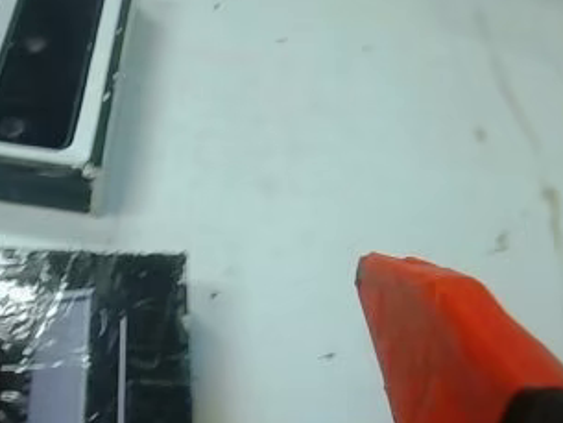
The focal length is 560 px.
- the spot at (43, 61) camera range: 196 mm.
- which farther the spot at (263, 211) or the spot at (11, 100): The spot at (263, 211).
- depth at the spot at (242, 200): 216 mm.
- range delta the spot at (536, 157) minus the spot at (279, 303): 77 mm.
- camera-to-spot at (71, 34) distance: 207 mm.
